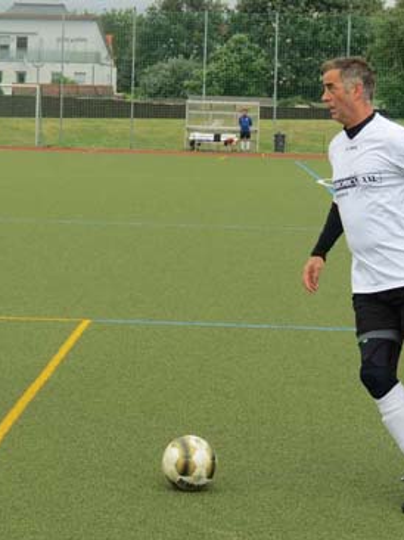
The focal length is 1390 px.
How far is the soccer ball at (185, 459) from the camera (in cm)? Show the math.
Opposite edges: (161, 462), (217, 462)
Real span ≈ 25.2 cm
Span in pixels = 217 - 161 = 56 px
Depth = focal length × real span / span in pixels = 1390 × 25.2 / 56 = 625.5 cm
